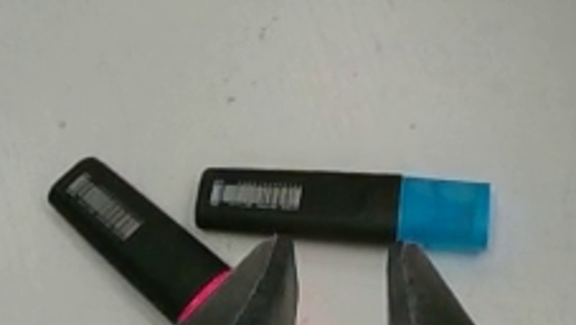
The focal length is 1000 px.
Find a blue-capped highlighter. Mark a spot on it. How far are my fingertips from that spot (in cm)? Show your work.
Where the fingertips would meet: at (339, 267), depth ≈ 14.9 cm
Blue-capped highlighter: at (356, 206), depth ≈ 35.2 cm
Forward = object depth − fingertip depth = 35.2 − 14.9 = 20.3 cm
Right of the fingertips ≈ -0.2 cm
Down from the fingertips ≈ 0.1 cm
Straight-line distance = √(forward² + right² + down²) = √(20.3² + (-0.2)² + 0.1²) = 20.3 cm
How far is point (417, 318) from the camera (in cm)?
11.4
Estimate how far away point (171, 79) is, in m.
0.395
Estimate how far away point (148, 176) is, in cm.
37.5
